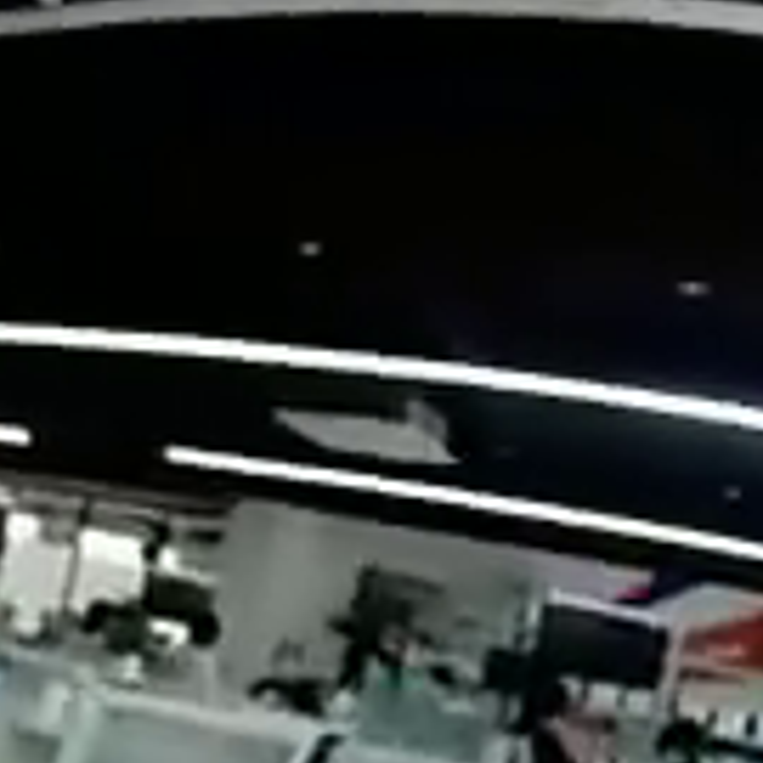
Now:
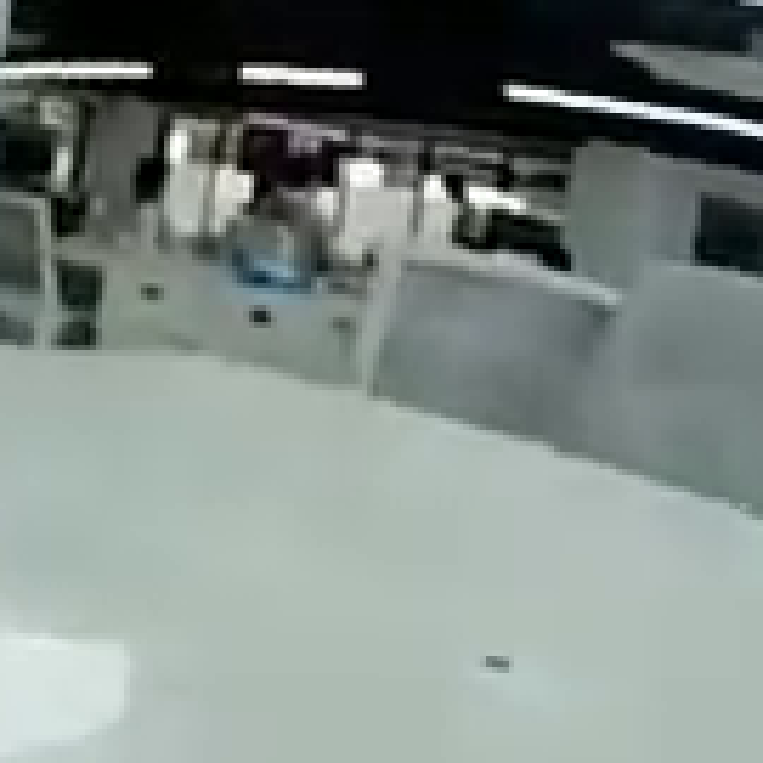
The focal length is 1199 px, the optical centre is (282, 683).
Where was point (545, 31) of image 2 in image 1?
[212, 398]
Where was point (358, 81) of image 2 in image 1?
[26, 439]
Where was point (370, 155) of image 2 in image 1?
[29, 509]
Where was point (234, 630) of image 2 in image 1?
out of view
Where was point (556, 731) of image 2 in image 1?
out of view
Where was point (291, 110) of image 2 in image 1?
out of view
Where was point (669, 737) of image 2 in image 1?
out of view
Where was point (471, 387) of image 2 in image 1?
out of view
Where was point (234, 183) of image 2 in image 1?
out of view
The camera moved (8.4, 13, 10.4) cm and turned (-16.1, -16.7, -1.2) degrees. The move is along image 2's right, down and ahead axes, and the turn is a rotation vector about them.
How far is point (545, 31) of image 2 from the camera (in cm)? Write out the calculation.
Match in image 1: (212, 398)
Lens distortion: too large to triangulate
Depth by eye ≈ 438.3 cm
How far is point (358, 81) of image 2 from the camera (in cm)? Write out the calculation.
Match in image 1: (26, 439)
Lens distortion: too large to triangulate
Depth by eye ≈ 467.5 cm
